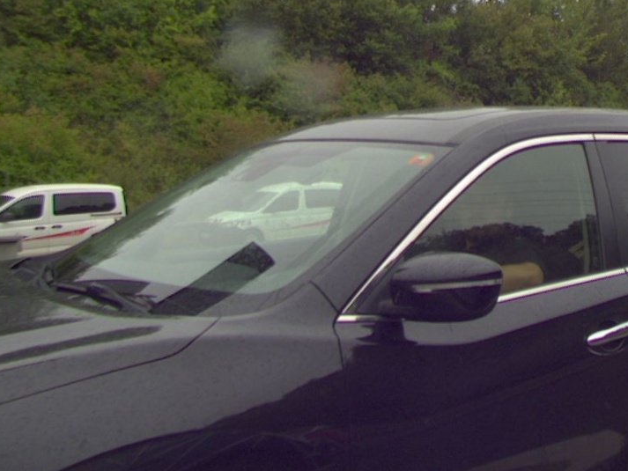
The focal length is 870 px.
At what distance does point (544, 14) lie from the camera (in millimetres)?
45177

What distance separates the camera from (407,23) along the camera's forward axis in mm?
41213

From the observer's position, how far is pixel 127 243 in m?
3.34

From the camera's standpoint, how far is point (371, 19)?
38.9 m

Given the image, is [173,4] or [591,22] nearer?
[173,4]

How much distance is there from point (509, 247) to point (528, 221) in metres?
1.29

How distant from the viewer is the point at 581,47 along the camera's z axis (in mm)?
45473

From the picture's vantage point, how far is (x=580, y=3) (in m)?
53.3

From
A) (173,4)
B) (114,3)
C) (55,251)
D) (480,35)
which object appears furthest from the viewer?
(480,35)

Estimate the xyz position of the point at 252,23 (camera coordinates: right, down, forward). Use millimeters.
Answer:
(-2603, -8760, 37529)

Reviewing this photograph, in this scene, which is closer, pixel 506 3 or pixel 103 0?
pixel 103 0

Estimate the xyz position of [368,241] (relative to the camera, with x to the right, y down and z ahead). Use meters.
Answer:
(0.25, 0.03, 3.87)

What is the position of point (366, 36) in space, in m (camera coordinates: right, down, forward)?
(2.35, -8.54, 38.39)

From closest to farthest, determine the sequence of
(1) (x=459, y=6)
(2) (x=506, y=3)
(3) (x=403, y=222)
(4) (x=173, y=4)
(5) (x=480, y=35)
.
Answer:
(3) (x=403, y=222), (4) (x=173, y=4), (5) (x=480, y=35), (1) (x=459, y=6), (2) (x=506, y=3)

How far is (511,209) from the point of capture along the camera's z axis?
2.91m

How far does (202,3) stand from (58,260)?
119 ft

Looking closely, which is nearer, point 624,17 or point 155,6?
point 155,6

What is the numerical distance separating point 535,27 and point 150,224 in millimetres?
43044

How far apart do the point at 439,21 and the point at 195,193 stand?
40.7 meters

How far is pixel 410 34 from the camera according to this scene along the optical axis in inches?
1820

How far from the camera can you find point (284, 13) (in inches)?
1485

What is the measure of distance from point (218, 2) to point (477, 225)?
1438 inches

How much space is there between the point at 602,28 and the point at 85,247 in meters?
52.8
